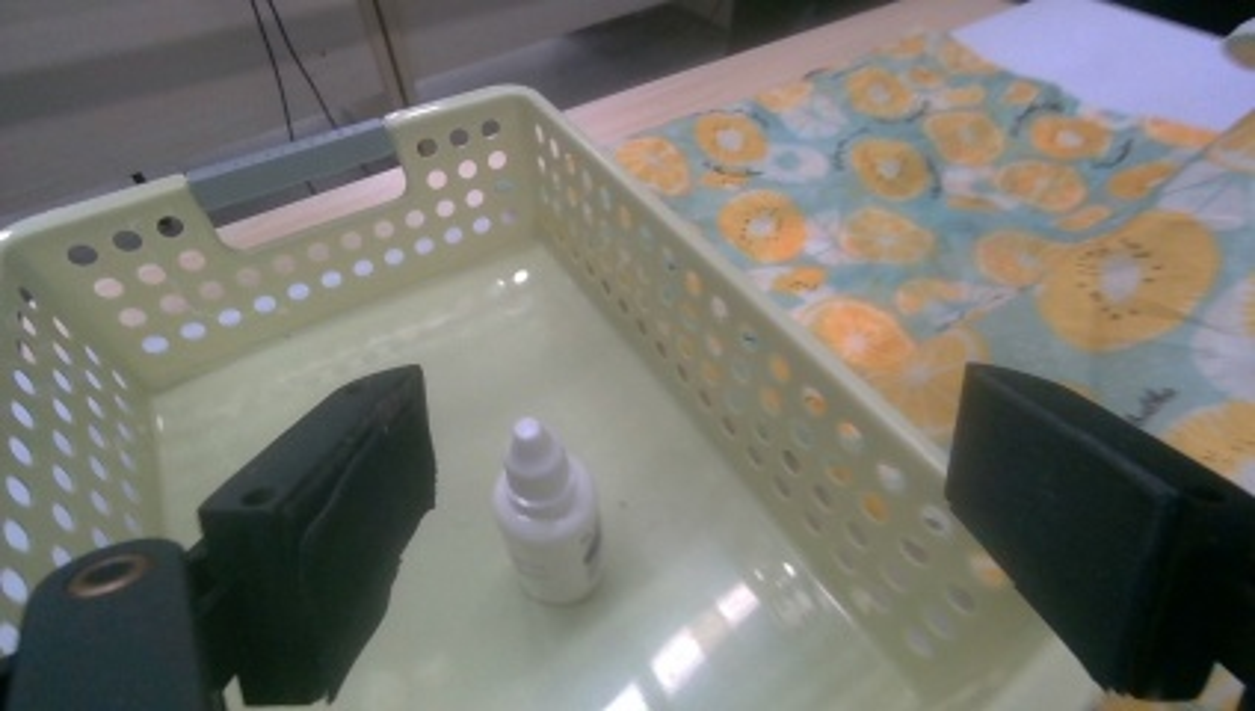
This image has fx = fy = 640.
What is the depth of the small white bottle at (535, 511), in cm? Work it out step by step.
Real span ≈ 2.8 cm
Edge pixels: (495, 511), (596, 511)
Apparent span = 596 - 495 = 101 px
Depth = focal length * real span / apparent span = 640 * 2.8 / 101 = 17.7 cm
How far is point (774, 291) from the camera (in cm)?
30.9
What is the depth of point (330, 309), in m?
0.300
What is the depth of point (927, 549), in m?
0.166
